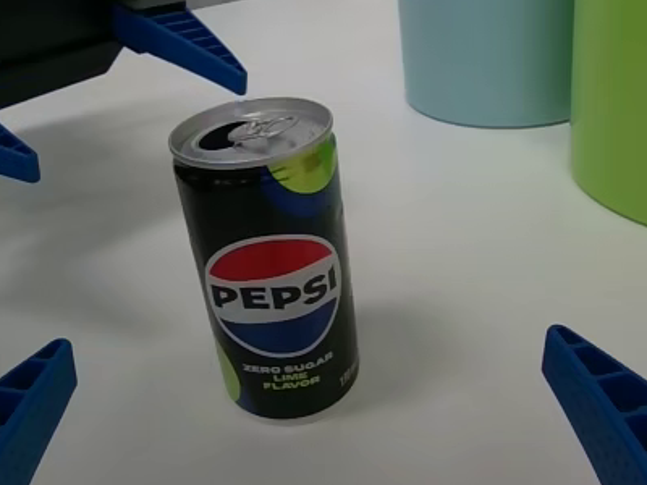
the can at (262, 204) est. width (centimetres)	5
